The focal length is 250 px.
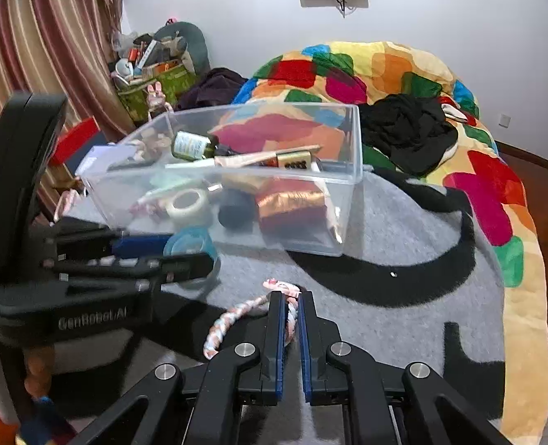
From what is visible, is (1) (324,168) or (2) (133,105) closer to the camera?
(1) (324,168)

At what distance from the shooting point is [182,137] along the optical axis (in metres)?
0.287

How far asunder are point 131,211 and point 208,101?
0.834 m

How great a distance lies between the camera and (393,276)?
169 millimetres

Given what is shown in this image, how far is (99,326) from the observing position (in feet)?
0.264

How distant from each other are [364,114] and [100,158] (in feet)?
1.947

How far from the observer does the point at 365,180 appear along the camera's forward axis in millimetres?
249

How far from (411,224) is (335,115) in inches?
5.73

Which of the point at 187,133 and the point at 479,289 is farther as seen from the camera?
the point at 187,133

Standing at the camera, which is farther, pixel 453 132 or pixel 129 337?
pixel 453 132

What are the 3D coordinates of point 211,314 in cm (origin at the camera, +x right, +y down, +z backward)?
(-4.3, 6.2, -16.1)

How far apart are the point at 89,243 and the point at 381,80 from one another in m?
0.856

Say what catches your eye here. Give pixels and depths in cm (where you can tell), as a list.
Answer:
- blue tape roll (189, 244): 17.9 cm
- braided cord (235, 318)

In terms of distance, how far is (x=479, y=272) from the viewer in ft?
0.500

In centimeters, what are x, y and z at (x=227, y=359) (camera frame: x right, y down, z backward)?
(-1.5, 4.3, -7.1)

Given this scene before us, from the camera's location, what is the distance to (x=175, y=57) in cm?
146.7

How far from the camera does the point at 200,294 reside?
0.175 m

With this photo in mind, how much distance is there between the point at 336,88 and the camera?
0.694 metres
